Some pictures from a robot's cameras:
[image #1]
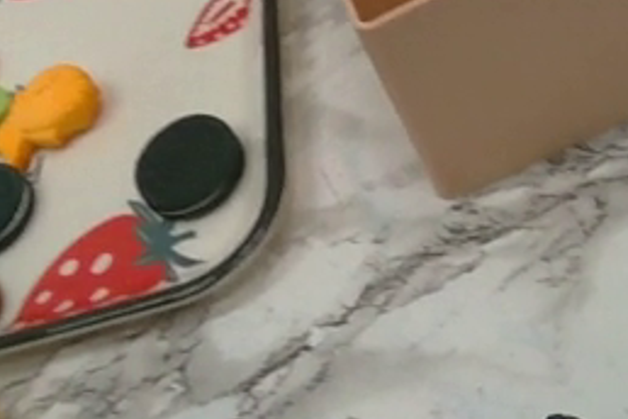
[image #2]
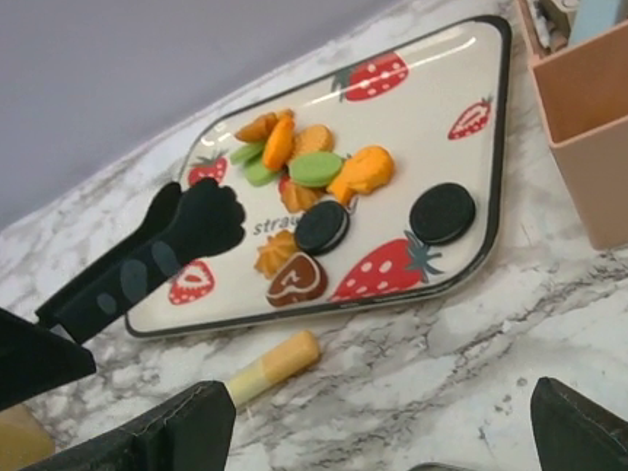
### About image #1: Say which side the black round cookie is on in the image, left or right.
Left.

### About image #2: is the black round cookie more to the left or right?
Right.

